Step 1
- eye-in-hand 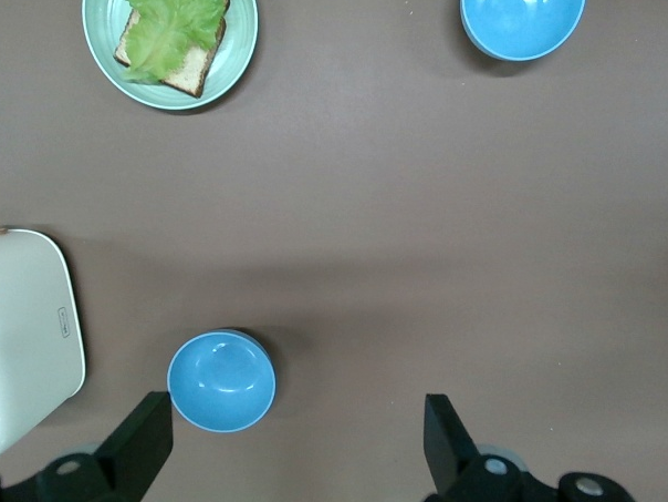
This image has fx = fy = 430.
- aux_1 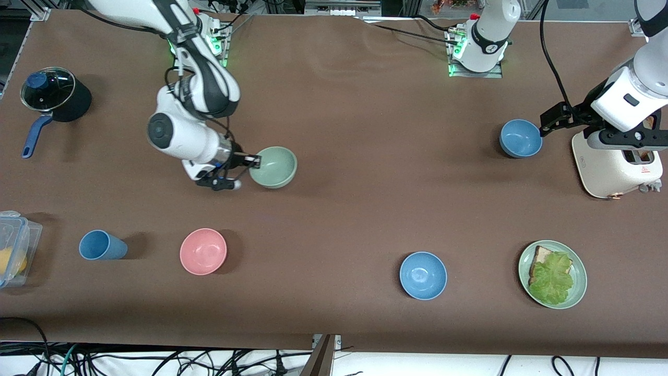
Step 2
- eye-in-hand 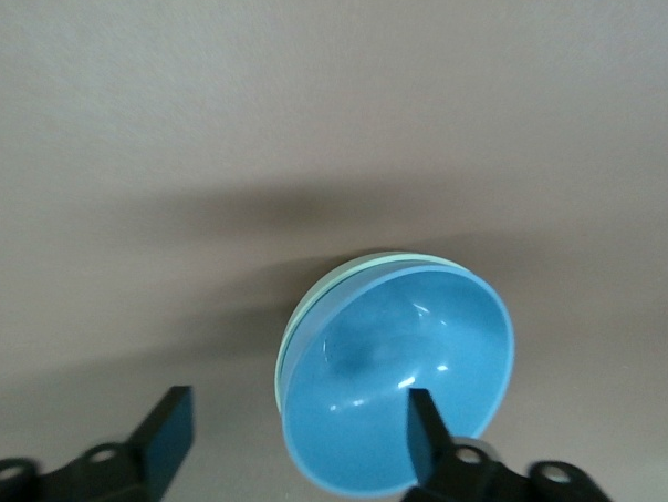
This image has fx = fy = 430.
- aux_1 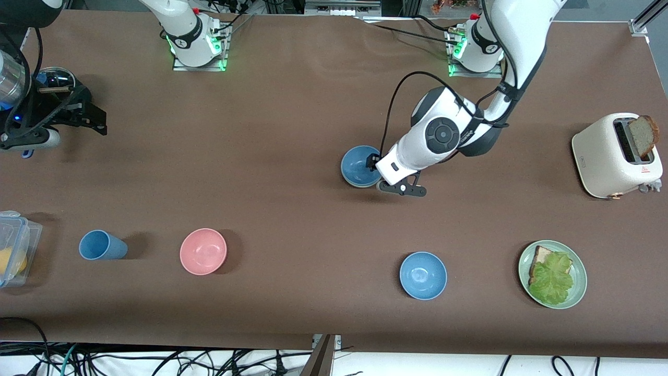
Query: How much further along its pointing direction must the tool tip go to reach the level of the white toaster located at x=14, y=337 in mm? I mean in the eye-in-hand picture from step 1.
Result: 278 millimeters.
